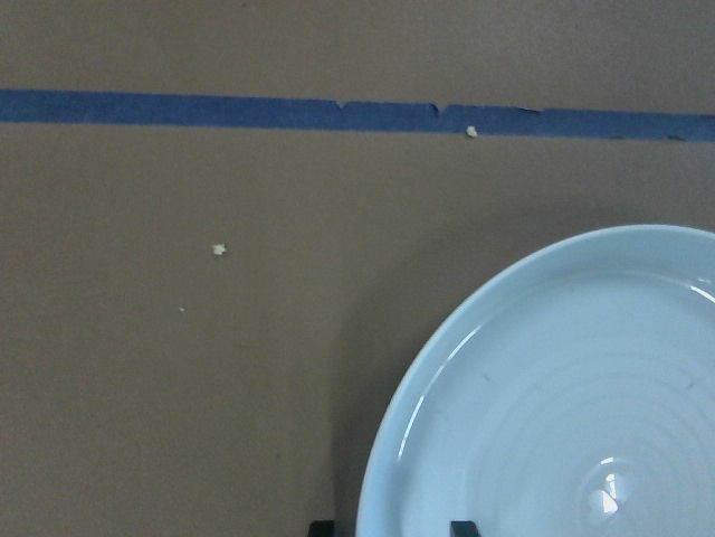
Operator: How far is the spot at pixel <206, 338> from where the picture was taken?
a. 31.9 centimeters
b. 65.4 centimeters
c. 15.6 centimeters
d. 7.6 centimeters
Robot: c.
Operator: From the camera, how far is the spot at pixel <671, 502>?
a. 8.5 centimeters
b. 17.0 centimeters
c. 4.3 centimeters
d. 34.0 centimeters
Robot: b.
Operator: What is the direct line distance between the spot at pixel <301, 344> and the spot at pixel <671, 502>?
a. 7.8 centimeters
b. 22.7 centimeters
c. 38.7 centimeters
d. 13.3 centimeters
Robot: d.
